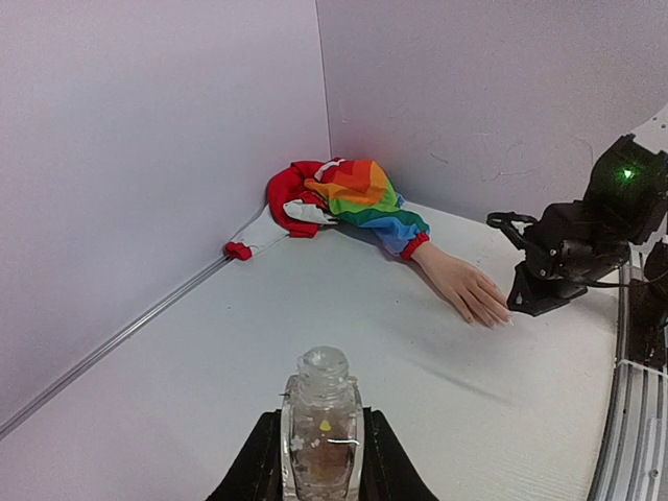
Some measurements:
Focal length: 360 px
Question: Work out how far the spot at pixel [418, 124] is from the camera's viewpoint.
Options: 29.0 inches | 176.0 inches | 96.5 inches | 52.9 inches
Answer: 29.0 inches

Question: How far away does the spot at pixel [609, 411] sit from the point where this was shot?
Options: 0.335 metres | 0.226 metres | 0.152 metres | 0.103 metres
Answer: 0.335 metres

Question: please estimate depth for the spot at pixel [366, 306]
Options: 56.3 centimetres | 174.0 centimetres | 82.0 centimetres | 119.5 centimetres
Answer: 56.3 centimetres

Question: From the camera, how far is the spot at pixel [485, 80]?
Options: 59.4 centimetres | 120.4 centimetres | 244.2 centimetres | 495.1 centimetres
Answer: 59.4 centimetres

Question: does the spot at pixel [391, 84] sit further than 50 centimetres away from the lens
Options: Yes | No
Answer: Yes

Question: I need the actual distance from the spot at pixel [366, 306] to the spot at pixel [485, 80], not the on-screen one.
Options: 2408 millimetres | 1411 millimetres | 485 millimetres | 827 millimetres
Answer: 485 millimetres

